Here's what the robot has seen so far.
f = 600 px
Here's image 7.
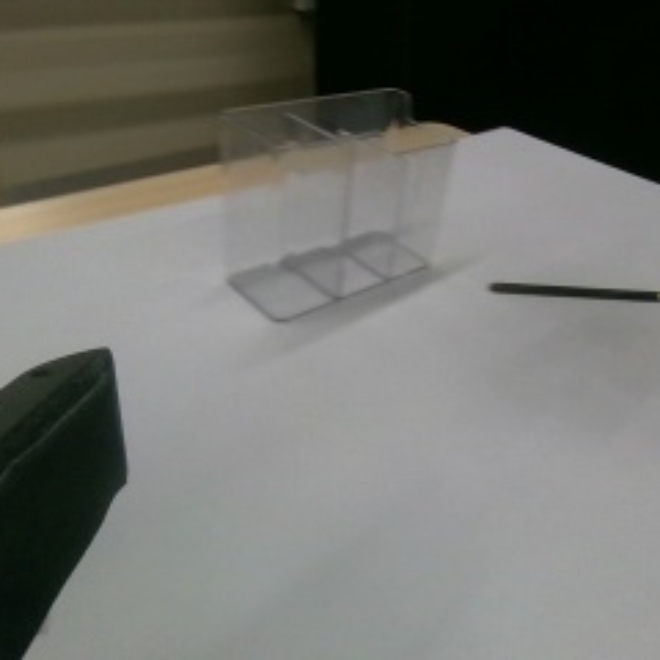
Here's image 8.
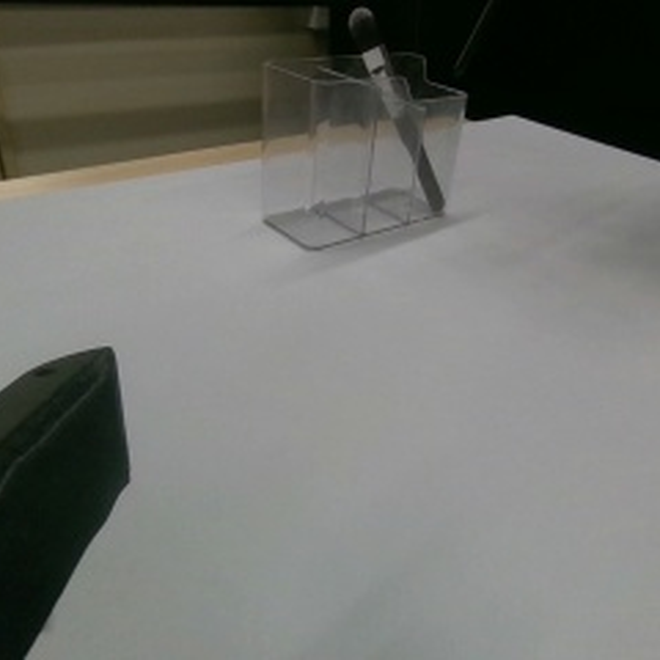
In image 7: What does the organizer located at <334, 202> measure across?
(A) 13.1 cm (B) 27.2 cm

(A) 13.1 cm

